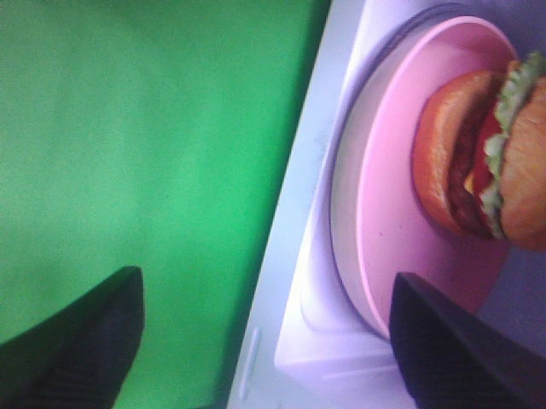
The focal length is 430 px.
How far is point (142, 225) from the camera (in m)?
0.210
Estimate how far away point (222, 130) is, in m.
0.240
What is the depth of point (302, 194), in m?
0.232
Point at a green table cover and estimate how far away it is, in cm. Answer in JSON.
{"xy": [150, 112], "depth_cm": 20.9}
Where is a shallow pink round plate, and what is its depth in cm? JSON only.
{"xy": [384, 236], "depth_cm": 26.6}
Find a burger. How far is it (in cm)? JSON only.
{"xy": [479, 161], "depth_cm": 23.8}
